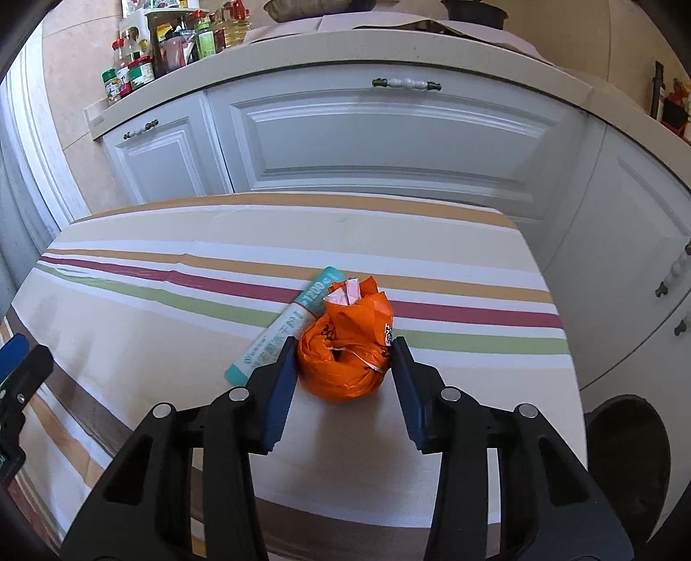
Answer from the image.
distance from camera to the spot at pixel 557,319? A rough figure will do. Spell it out. -> five inches
The spot at pixel 159,247 or the spot at pixel 225,369: which one is nearer the camera? -> the spot at pixel 225,369
distance from camera to the spot at pixel 211,203? A rough figure will do. Spell it out. -> ten inches
Say the depth of the spot at pixel 191,368. A rough figure will do. Spell it out. -> five inches
How far away from the viewer does the spot at pixel 558,387 sit? A rough figure will do. Spell it out. -> four inches
Give me the range from the camera to the spot at pixel 157,330. A rough figure will do. Spell it out. -> six inches
